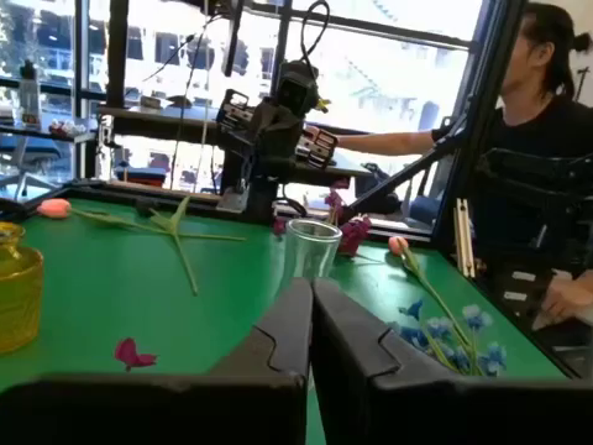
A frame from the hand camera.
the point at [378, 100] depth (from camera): 347.2 cm
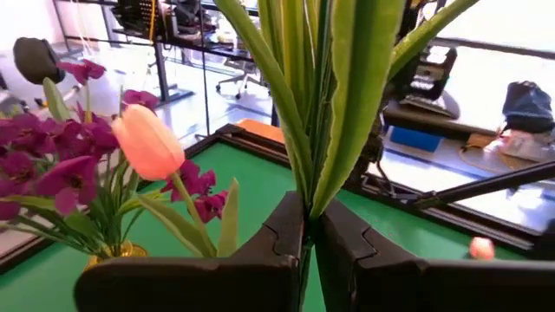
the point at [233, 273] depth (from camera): 3.4 cm
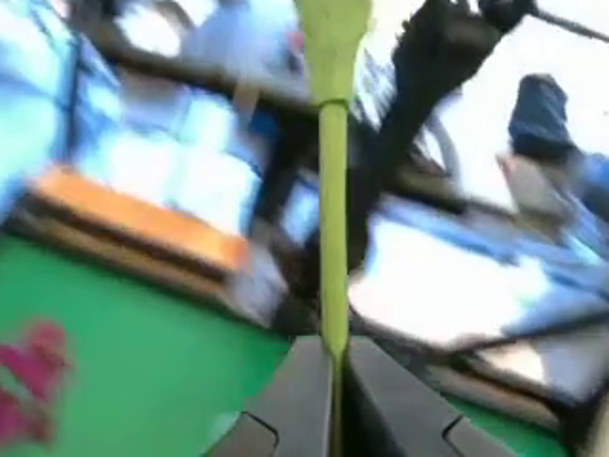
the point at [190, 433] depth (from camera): 57.8 cm
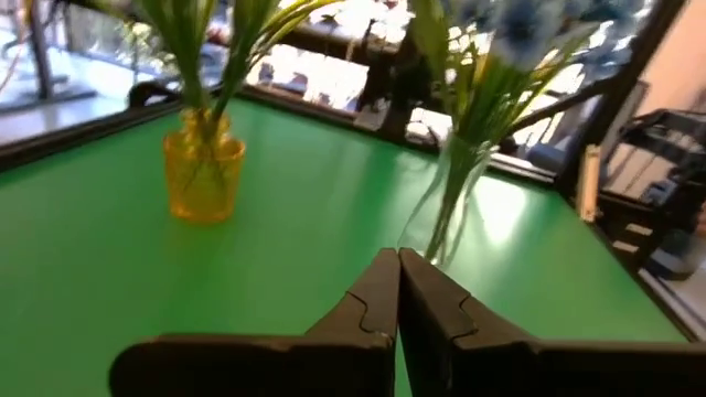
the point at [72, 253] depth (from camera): 27.5 cm
